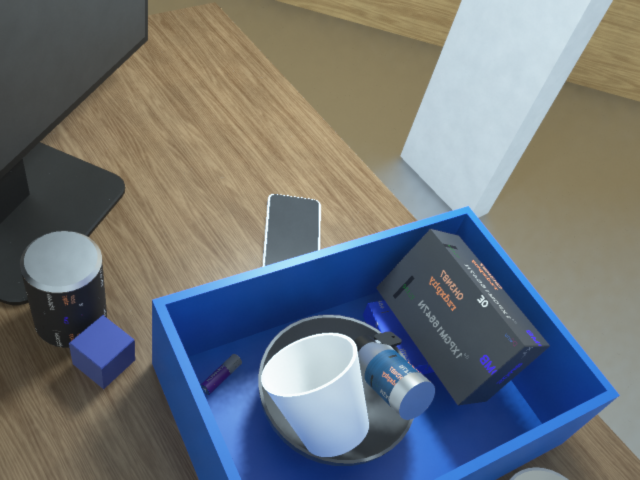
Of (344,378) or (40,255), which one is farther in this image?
(40,255)

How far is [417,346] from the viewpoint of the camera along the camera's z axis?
71.4 centimetres

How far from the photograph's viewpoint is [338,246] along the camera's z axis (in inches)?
27.50

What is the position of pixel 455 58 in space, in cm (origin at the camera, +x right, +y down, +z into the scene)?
(40.3, -53.9, 196.9)

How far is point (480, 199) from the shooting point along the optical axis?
2.101 m

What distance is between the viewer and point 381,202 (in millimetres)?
924

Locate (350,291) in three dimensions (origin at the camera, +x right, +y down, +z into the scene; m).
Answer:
(0.036, 0.061, 0.781)

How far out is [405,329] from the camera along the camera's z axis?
0.726 metres

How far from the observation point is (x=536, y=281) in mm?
2090

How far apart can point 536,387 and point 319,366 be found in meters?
0.263

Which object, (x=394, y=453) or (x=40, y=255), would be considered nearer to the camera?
(x=40, y=255)

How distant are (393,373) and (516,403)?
218 mm

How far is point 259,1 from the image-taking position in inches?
109.81

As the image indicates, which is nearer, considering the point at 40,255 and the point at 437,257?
the point at 40,255

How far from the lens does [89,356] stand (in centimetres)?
64.7

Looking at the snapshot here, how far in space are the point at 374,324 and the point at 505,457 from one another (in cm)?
22.1

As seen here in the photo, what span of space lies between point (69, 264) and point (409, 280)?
352 mm
